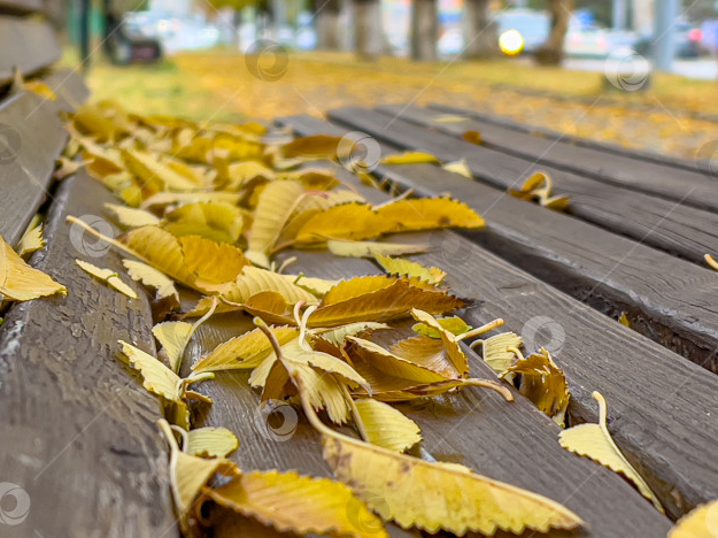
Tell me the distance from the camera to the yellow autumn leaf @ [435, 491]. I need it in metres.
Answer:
The distance between the lens and the yellow autumn leaf @ [435, 491] is 0.282 metres.
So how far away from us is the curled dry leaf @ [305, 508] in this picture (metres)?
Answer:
From the viewpoint of this photo, the curled dry leaf @ [305, 508] is 0.274 metres away.
